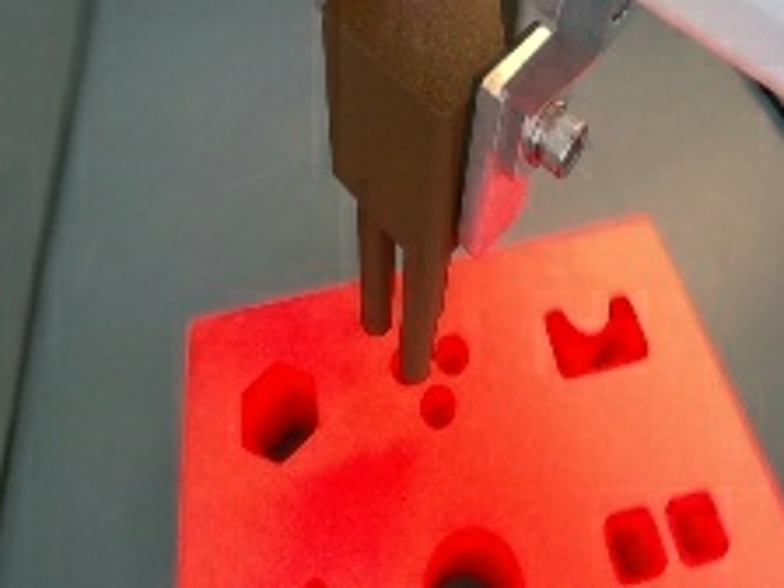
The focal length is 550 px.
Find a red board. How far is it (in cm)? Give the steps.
Location: (579, 446)
Endpoints: (183, 465), (764, 465)
Span in pixels = 764 - 183 = 581 px
Actual span: about 23.3 cm
Distance from the camera = focal length * actual span / span in pixels = 550 * 23.3 / 581 = 22.1 cm
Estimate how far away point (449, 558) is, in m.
0.221
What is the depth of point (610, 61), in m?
0.406
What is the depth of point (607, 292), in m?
0.255
